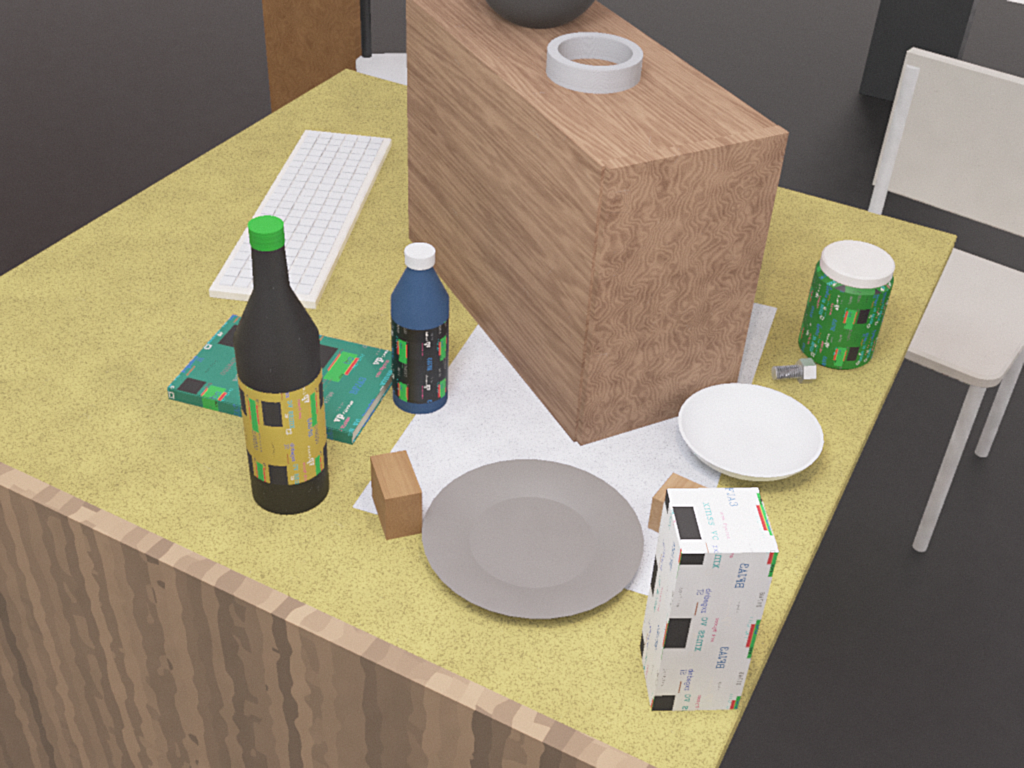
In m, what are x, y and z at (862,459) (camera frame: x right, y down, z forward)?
(0.791, 0.170, 2.676)

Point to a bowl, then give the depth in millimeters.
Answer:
(750, 431), 1269 millimeters

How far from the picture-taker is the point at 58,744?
1.208 metres

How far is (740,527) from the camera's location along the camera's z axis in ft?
2.921

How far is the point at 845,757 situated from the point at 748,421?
1.033 metres

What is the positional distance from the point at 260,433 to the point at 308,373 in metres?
0.078

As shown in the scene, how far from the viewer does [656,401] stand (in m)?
1.258

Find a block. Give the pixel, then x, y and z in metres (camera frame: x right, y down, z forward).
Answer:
(396, 494), at (-0.107, 0.102, 1.097)

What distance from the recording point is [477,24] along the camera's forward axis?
4.253 feet

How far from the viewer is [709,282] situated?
1.189 metres

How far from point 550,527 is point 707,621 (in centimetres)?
25.6

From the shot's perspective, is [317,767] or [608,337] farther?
[608,337]

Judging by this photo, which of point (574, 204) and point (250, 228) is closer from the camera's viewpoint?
point (250, 228)

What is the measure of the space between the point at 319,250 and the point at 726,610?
0.788 m

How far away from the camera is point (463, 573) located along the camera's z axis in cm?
108.1

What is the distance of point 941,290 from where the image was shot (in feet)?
7.852

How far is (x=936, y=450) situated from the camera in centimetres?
271.3

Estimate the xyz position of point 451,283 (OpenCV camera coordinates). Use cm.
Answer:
(-7.4, -12.3, 145.6)

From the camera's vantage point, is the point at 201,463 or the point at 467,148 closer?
the point at 201,463
